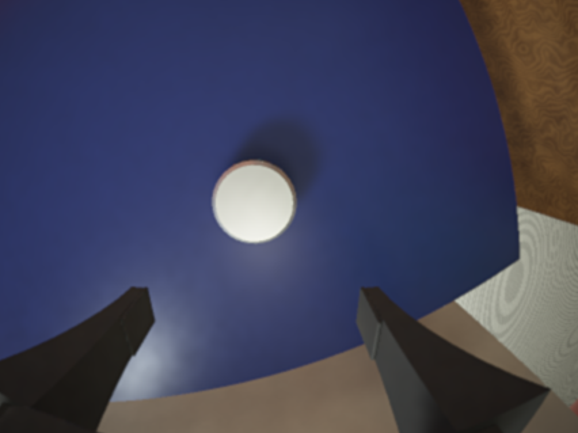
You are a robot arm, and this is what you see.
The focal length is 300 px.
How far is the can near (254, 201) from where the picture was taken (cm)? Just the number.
29
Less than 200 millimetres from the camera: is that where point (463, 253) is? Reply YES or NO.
NO
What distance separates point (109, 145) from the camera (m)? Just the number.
0.30
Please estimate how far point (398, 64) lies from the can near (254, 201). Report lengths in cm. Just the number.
23
